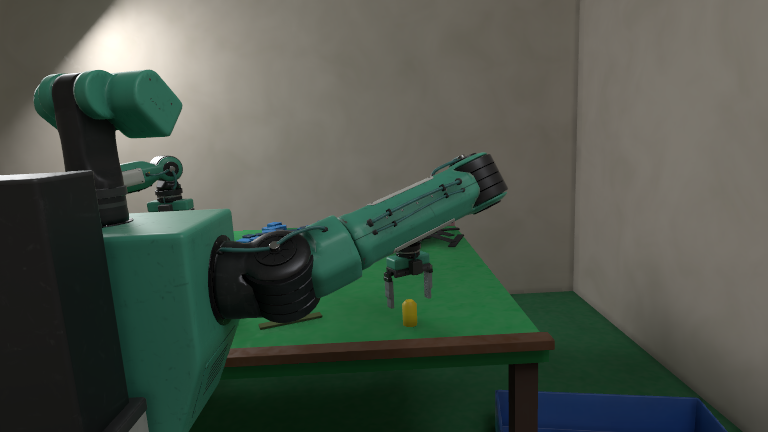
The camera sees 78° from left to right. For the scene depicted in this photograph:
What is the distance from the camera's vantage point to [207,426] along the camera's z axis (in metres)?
2.187

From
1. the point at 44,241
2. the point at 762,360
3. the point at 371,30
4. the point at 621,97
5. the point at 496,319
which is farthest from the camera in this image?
the point at 371,30

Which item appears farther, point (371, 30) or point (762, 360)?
point (371, 30)

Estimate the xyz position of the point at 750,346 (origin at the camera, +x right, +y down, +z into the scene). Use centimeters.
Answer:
(146.3, 52.1, 190.0)

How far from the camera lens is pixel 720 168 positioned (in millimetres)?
2015

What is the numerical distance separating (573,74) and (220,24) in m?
2.491

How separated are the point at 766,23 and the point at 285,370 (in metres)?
2.048

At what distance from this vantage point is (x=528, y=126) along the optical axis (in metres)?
3.435

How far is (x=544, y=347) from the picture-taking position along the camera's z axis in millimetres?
1125

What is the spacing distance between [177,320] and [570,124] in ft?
10.988

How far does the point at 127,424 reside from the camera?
0.568 metres

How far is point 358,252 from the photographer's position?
738 millimetres

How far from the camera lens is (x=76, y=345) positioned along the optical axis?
509mm

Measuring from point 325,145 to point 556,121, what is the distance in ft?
5.495

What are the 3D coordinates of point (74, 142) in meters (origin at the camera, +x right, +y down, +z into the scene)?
(-0.414, -0.098, 0.637)

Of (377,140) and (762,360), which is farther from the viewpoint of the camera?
(377,140)

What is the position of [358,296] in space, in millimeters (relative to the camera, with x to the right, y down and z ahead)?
(-83, 263, 1555)

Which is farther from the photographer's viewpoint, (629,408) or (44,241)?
(629,408)

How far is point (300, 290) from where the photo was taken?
0.688 meters

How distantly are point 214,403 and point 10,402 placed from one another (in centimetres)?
206.0

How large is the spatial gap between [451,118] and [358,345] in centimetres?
254.4

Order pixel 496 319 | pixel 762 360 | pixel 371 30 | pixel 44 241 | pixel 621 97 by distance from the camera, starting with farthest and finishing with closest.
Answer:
pixel 371 30 > pixel 621 97 > pixel 762 360 > pixel 496 319 > pixel 44 241

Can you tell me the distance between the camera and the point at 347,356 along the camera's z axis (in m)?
1.122
